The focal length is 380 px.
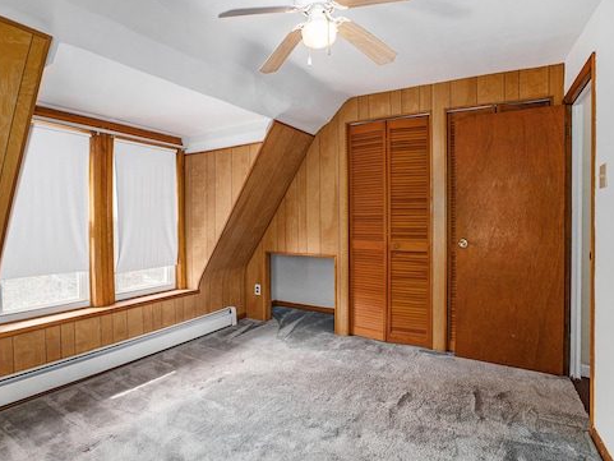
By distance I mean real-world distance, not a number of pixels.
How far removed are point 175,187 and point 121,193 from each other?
0.60 m

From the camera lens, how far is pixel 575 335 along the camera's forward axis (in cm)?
292

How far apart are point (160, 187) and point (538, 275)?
3.19 metres

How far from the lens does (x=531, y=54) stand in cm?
272

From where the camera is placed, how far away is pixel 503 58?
2.77 m

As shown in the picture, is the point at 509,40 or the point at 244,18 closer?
the point at 244,18

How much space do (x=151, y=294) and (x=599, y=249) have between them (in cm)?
327

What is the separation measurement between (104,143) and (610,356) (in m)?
3.44

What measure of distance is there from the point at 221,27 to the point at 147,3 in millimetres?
481

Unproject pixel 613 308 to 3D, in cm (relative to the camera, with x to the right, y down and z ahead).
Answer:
(141, 36, 190)

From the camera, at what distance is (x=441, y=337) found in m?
3.33

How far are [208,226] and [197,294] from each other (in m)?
0.69

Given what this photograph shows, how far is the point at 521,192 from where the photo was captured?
9.74 ft

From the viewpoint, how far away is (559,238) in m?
2.90

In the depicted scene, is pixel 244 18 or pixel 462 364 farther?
pixel 462 364

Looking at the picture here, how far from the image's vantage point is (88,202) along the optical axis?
282 cm

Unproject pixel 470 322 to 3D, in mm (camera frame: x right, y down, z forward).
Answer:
(1291, 733, 3167)

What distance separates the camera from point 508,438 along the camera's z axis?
209 cm

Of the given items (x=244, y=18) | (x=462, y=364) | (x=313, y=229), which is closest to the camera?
(x=244, y=18)

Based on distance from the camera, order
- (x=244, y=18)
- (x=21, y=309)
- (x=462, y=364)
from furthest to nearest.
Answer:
(x=462, y=364)
(x=21, y=309)
(x=244, y=18)

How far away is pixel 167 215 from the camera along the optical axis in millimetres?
3524

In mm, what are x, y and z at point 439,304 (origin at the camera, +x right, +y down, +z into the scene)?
(1110, 626, 3332)

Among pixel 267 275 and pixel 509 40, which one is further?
pixel 267 275
